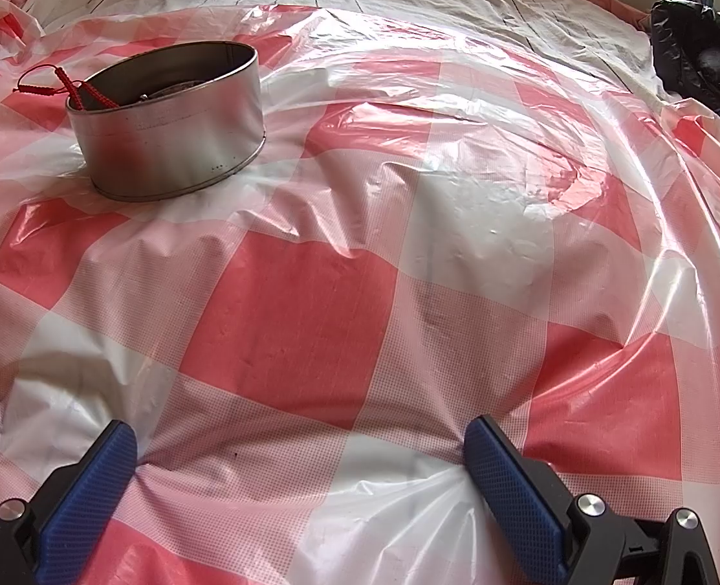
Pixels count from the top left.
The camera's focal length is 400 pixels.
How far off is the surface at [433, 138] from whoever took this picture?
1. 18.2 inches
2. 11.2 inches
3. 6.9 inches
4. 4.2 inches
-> 3. 6.9 inches
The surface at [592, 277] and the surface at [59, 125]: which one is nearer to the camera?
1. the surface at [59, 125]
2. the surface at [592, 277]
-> 2. the surface at [592, 277]
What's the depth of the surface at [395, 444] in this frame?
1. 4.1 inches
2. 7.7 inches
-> 1. 4.1 inches
